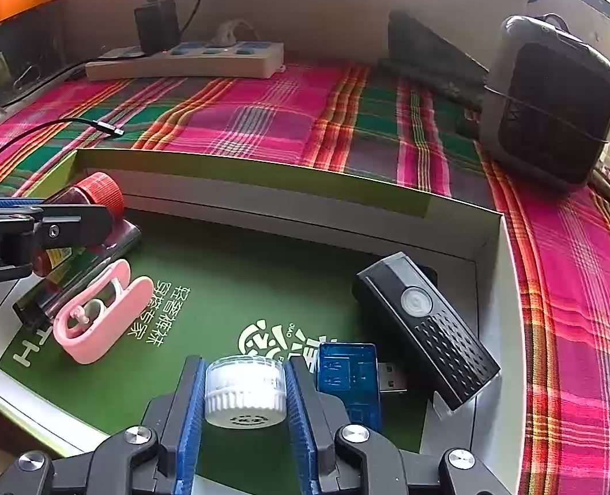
The estimated depth of the pink case at pixel (102, 312) from the camera is 12.1 centimeters.
Measured from the camera, the spot at pixel (207, 51) is 35.6 centimeters away.
Along the camera's viewing axis, the blue USB stick at pixel (351, 373) is 11.8 centimeters out.
The spot at pixel (93, 49) is farther from the camera than the spot at pixel (189, 78) by 9.6 centimeters.
The image puts the small white ribbed cap at pixel (244, 389) at a depth of 10.0 centimeters.
From the camera's viewpoint, the closer of the spot at pixel (362, 442) and the spot at pixel (287, 327) is the spot at pixel (362, 442).
